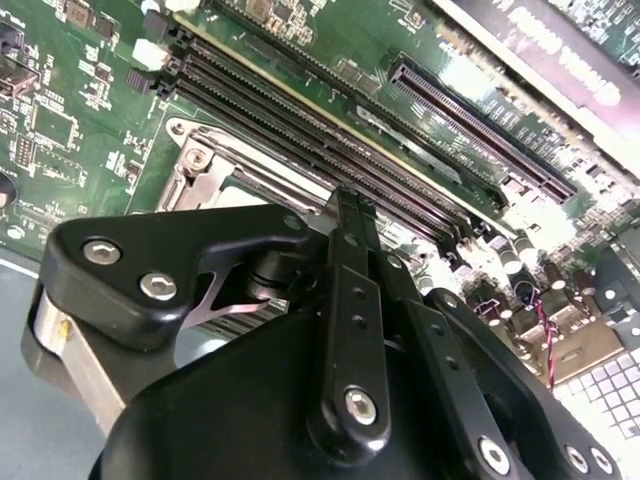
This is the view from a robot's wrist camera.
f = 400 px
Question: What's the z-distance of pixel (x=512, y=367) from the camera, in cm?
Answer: 9.6

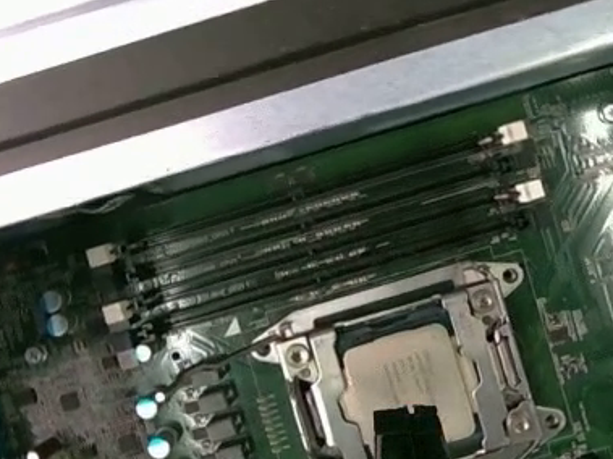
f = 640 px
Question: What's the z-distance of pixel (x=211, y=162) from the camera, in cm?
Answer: 8.7

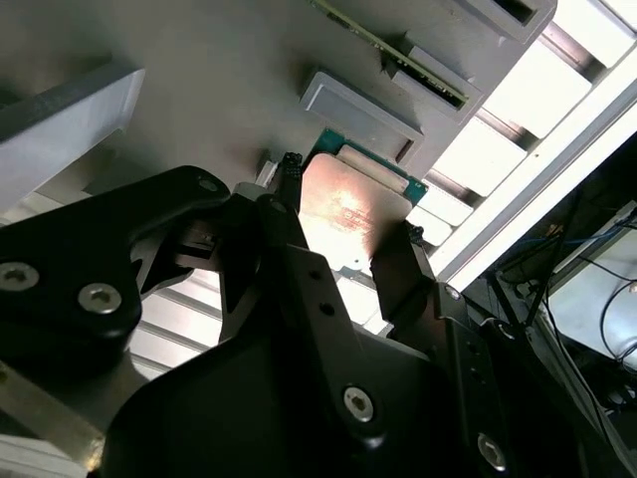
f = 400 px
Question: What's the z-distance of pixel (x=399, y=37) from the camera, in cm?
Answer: 16.7

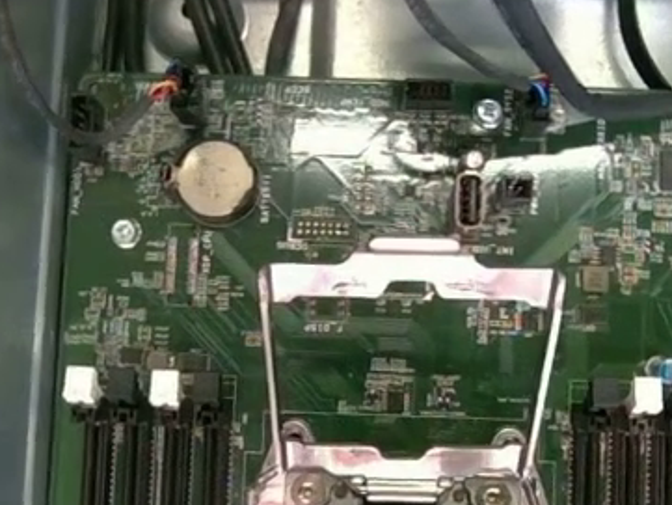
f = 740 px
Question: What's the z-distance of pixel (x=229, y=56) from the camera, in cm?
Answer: 21.9

